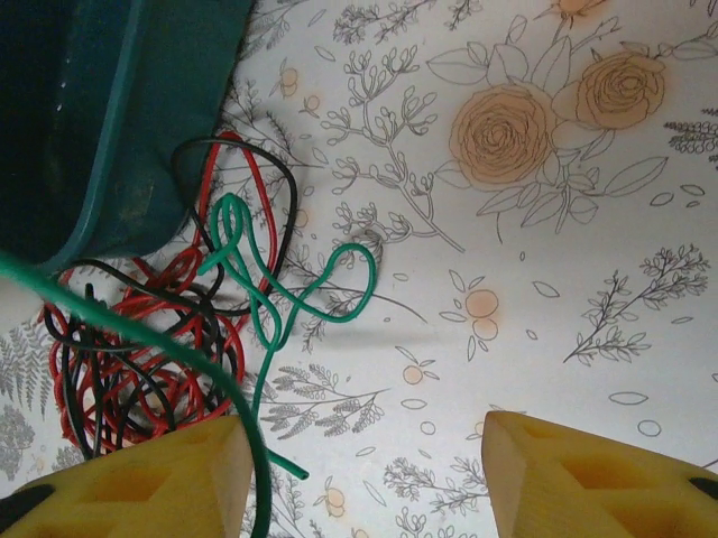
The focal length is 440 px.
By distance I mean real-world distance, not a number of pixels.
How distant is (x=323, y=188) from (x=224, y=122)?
74 mm

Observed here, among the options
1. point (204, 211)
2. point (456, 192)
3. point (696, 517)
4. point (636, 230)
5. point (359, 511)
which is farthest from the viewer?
point (204, 211)

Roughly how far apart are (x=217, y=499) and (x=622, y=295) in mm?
140

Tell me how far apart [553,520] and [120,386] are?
260mm

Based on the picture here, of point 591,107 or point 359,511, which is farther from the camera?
point 359,511

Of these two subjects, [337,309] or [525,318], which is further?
[337,309]

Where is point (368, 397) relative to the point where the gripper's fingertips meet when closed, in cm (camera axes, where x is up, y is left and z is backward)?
(-2.2, -0.2, -10.2)

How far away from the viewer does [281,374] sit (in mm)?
217

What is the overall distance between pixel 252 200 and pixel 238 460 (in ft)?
0.529

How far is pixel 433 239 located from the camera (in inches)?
7.09

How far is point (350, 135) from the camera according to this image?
0.197 metres

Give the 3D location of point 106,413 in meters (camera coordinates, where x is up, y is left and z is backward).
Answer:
(-0.085, 0.151, -0.256)

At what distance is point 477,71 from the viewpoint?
0.560 feet

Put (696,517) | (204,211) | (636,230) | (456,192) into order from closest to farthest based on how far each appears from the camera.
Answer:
(696,517) < (636,230) < (456,192) < (204,211)

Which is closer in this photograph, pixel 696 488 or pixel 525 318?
pixel 696 488

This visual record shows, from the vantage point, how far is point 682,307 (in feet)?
0.464

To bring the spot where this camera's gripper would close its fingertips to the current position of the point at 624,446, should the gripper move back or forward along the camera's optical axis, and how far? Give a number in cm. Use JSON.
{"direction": "back", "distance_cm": 2.1}

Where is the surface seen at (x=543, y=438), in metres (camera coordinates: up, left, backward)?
(-0.030, -0.032, -0.076)

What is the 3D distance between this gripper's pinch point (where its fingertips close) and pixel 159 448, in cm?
4.1

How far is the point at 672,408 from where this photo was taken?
14.3 centimetres

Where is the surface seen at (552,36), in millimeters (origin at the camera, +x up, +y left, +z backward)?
(85, -69, -158)

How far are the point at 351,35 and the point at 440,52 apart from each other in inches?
1.75

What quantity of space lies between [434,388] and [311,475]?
0.261 feet

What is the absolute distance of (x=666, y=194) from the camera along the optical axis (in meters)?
0.143

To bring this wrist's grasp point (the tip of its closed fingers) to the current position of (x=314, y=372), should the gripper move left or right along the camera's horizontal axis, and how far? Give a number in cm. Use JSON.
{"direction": "left", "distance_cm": 2.4}

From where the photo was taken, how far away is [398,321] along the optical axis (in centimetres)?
18.8

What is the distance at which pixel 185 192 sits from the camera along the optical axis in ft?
0.728
